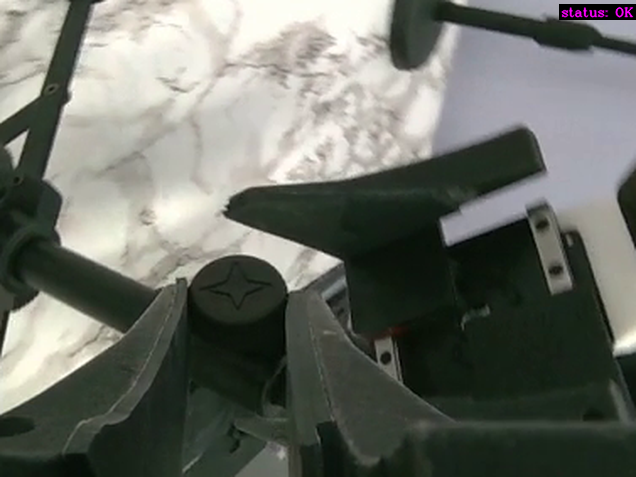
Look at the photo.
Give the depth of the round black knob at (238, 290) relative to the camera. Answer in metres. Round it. 0.14 m.
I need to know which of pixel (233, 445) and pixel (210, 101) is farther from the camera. Pixel (233, 445).
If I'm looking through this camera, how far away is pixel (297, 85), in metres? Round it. 0.44 m.
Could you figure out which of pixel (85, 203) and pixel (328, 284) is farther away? Pixel (328, 284).
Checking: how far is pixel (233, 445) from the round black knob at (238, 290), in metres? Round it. 0.43 m.
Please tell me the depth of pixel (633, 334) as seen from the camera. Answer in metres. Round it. 0.25 m.
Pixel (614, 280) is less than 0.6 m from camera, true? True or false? True.
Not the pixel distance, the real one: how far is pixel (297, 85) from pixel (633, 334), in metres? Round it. 0.27 m.
